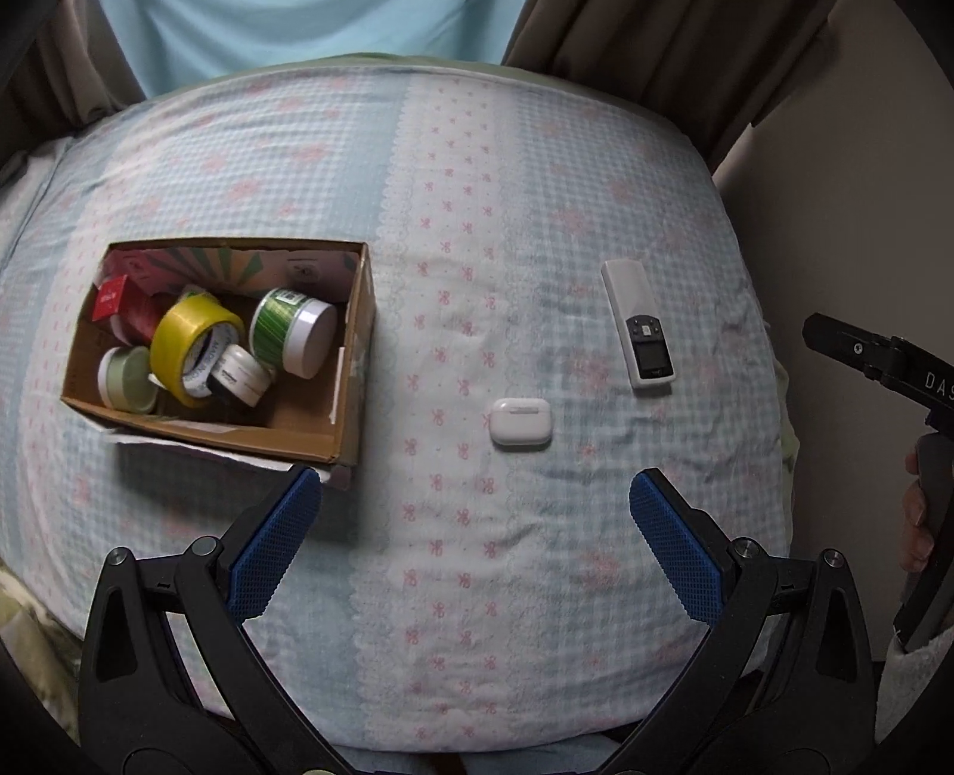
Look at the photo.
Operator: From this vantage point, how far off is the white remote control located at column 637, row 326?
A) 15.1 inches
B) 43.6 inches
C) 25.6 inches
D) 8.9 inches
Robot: A
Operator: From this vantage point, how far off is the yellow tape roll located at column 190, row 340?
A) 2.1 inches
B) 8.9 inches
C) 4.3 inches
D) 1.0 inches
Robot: B
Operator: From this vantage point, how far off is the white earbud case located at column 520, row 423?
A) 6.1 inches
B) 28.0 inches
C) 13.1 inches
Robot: C
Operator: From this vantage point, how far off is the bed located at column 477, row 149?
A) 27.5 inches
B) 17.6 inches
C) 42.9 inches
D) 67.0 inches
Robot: B
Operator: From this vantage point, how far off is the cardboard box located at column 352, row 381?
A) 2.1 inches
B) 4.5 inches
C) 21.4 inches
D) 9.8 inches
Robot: D
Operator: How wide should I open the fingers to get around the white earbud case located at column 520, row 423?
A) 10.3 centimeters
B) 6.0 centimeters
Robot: B
